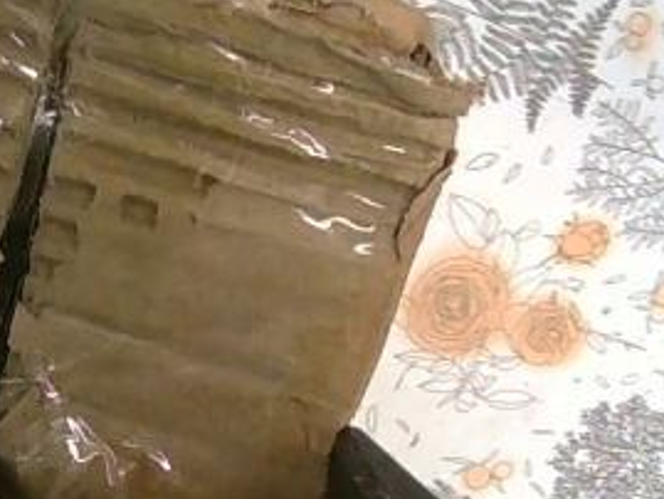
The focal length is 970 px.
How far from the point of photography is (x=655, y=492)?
44.3cm

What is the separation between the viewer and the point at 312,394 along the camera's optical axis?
13.8 centimetres

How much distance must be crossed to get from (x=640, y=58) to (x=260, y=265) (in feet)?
0.980

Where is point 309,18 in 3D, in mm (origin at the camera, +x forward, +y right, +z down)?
(128, -3, -29)

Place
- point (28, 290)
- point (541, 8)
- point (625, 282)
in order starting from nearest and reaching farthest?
point (28, 290), point (541, 8), point (625, 282)

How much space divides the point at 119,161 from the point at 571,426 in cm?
33.4

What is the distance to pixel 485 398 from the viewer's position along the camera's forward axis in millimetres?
412

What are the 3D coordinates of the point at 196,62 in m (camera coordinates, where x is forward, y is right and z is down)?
(0.127, -0.018, -0.024)

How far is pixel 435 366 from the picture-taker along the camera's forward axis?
1.322 feet

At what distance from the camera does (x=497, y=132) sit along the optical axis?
387 millimetres

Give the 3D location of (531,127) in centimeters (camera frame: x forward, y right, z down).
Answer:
(39.0, 7.4, -4.6)

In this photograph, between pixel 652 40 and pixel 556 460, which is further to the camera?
pixel 556 460

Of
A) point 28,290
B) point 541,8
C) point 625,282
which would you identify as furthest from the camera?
point 625,282

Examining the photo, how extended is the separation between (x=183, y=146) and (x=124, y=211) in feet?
0.038

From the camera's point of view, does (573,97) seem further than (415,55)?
Yes

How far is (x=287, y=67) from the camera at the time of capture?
0.128 meters

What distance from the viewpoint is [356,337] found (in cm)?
13.7

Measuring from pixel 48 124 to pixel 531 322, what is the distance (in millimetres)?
308

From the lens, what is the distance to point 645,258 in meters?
0.415

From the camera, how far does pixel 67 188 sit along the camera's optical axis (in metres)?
0.128

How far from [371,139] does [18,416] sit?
0.062 m
